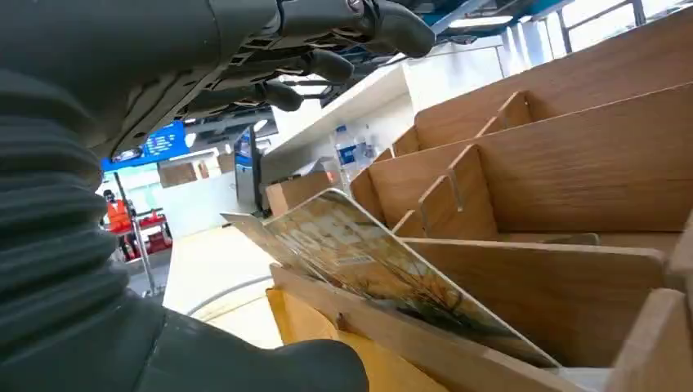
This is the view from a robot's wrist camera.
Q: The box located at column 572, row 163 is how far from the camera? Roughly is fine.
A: 14 centimeters
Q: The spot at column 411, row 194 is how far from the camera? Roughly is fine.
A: 23 centimeters
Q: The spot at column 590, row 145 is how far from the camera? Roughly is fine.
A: 14 centimeters
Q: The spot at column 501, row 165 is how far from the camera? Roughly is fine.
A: 17 centimeters
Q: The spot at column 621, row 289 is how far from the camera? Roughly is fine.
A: 8 centimeters
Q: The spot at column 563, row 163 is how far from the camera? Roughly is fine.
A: 15 centimeters
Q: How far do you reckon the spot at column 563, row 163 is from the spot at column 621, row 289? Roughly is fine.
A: 8 centimeters
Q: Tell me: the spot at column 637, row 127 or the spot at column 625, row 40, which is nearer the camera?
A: the spot at column 637, row 127
